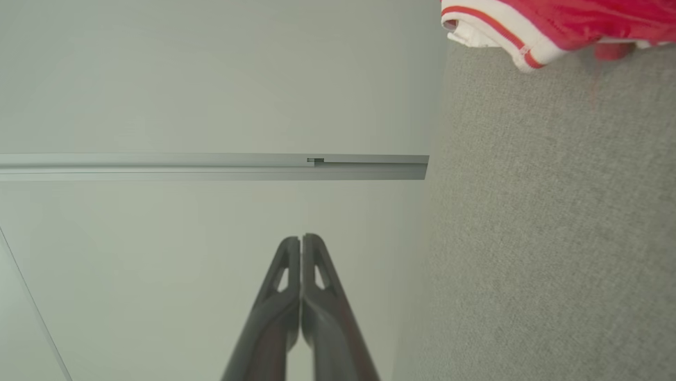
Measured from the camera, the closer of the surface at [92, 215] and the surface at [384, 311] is the surface at [92, 215].
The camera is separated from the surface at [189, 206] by 0.743 meters.
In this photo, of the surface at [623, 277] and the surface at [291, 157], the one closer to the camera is the surface at [623, 277].
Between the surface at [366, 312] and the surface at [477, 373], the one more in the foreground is the surface at [477, 373].
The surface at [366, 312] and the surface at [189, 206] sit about 0.529 meters from each other.
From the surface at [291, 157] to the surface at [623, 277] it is 0.610 meters.
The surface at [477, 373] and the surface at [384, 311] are 0.674 meters apart.
